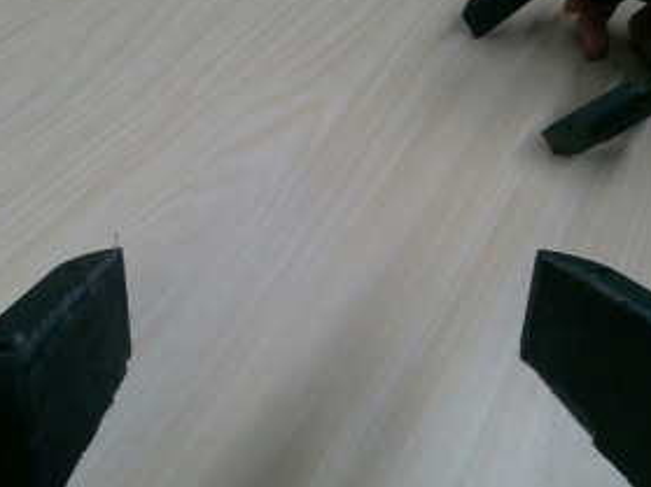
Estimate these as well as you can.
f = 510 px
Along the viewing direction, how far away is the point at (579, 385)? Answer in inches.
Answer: 3.4 in.
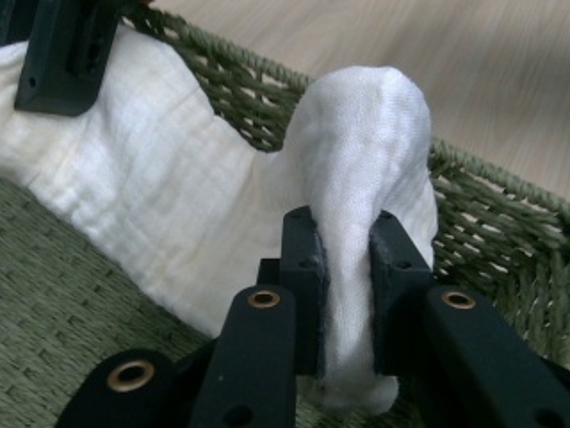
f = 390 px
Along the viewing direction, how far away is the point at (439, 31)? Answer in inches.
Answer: 13.8 in.
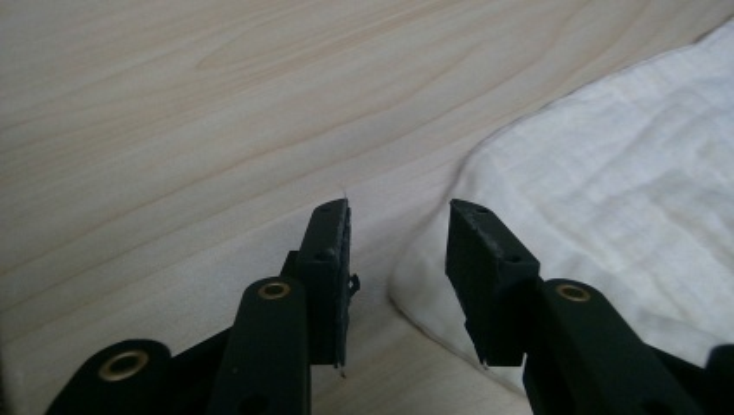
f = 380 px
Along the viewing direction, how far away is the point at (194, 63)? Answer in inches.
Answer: 6.0 in.
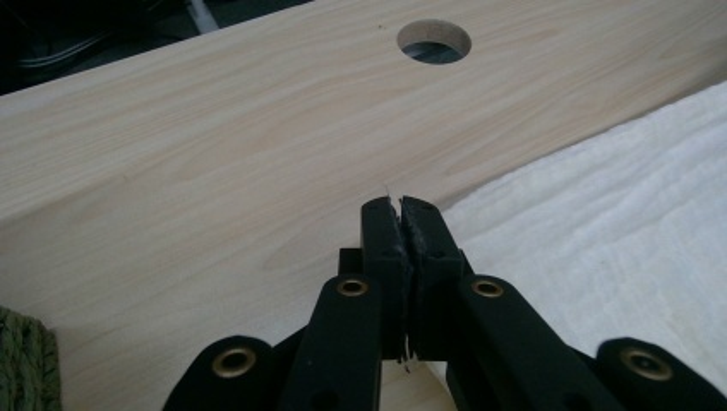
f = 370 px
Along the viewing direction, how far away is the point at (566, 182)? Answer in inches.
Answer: 7.4 in.
